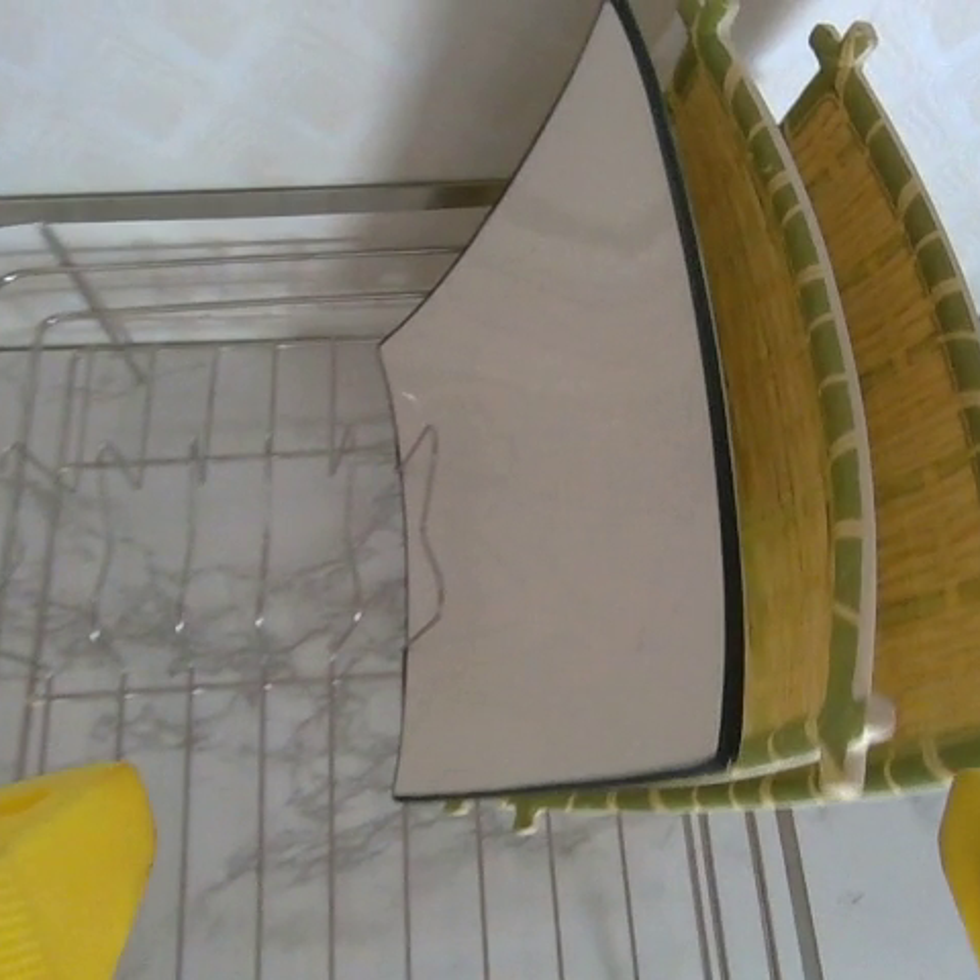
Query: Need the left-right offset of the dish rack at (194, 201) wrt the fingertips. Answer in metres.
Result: 0.147 metres to the left
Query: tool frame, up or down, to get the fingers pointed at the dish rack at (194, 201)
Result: up
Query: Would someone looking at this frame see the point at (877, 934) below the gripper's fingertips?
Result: yes
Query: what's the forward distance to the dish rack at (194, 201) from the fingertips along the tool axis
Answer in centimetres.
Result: 28.0 centimetres
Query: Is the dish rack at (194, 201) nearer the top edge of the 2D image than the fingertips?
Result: yes
